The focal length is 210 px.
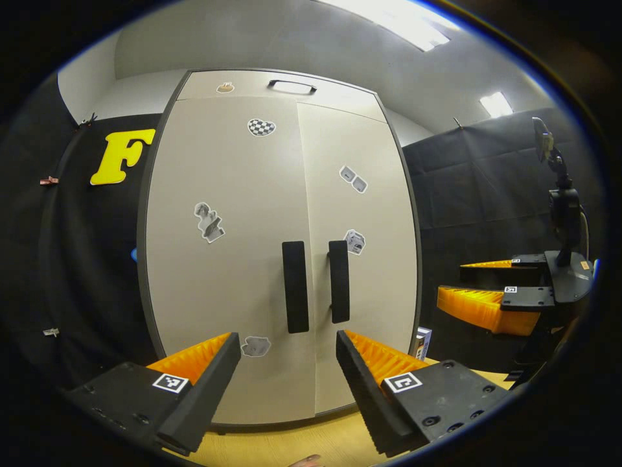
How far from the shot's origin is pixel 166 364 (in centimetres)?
7.1

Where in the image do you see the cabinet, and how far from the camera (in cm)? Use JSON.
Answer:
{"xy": [276, 246], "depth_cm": 30.4}

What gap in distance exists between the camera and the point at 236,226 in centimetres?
28.9

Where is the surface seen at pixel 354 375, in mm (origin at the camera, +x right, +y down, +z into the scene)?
(28, 91, 90)

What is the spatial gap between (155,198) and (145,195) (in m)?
0.022

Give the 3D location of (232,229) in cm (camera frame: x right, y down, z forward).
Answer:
(-11.3, -0.7, 28.6)

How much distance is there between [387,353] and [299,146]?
36.4cm

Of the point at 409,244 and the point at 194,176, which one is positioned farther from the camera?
the point at 409,244

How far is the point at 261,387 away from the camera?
0.252 m

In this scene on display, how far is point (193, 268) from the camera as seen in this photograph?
0.258 meters

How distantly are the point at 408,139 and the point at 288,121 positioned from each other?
7.825ft

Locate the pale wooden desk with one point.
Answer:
(289,444)

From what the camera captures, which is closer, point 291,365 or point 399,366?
point 399,366

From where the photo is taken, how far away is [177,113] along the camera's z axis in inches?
10.87

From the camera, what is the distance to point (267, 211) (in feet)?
1.011

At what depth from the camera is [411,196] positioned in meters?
0.412

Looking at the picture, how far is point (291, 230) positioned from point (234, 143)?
0.651ft

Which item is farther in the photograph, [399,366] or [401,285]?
[401,285]

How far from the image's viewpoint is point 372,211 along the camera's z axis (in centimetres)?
37.4
